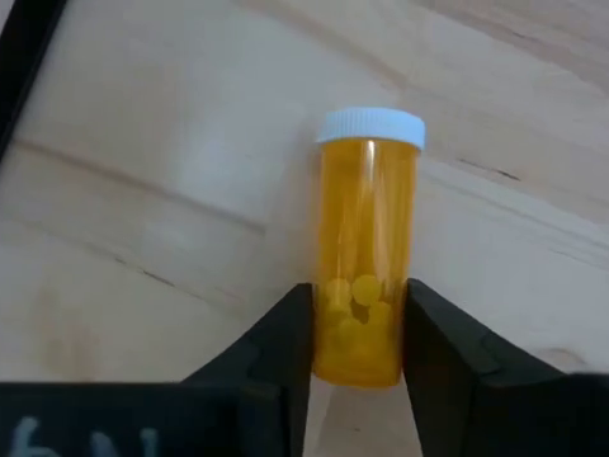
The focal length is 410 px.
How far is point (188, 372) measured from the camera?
0.107m

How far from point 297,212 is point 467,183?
0.052m

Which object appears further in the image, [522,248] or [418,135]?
[522,248]

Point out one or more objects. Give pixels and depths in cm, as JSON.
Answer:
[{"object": "small orange bottle", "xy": [369, 254], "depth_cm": 9.4}]

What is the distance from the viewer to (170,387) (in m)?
0.035

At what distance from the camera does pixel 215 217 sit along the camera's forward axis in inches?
4.31

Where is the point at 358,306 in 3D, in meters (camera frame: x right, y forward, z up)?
(0.012, 0.093, -0.018)

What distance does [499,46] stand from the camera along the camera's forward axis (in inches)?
4.84

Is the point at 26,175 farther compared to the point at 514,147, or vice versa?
the point at 514,147

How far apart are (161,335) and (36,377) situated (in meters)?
0.031

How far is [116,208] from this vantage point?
0.347 feet

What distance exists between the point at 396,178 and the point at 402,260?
0.019 metres

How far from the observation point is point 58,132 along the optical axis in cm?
10.4

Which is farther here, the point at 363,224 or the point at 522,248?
the point at 522,248

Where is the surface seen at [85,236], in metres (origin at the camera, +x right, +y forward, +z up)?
(-0.056, 0.105, -0.002)

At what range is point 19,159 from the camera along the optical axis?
10.3 centimetres

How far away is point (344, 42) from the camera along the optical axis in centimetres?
11.6

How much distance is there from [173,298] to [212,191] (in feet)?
0.098
